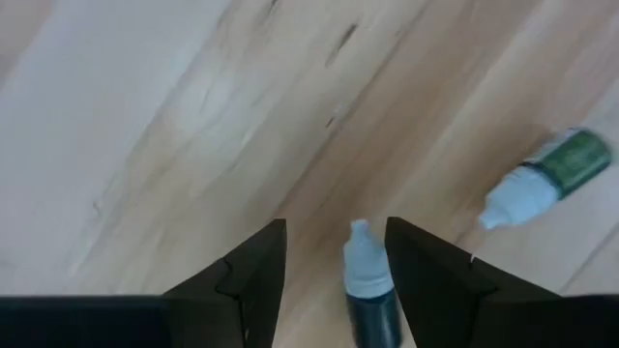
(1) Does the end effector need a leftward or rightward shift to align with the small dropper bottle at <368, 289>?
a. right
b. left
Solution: a
